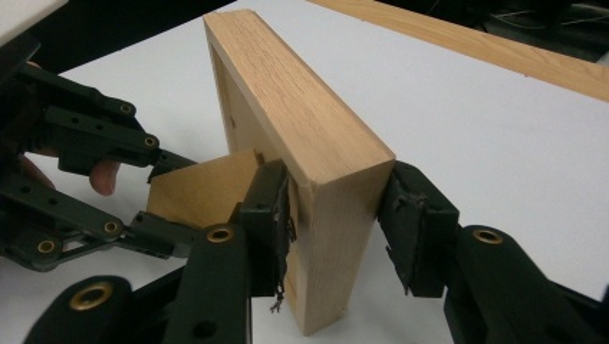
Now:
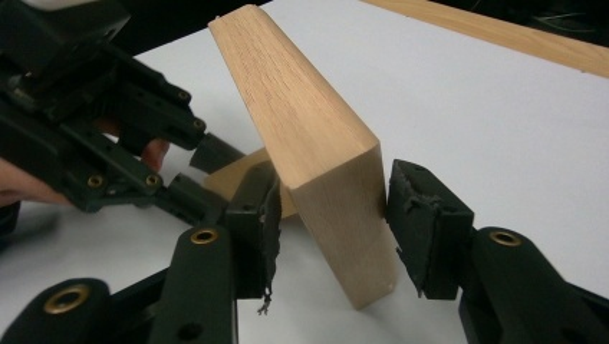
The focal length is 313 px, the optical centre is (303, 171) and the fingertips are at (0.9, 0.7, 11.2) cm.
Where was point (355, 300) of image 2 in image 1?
[309, 324]
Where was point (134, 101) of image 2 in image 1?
[69, 129]
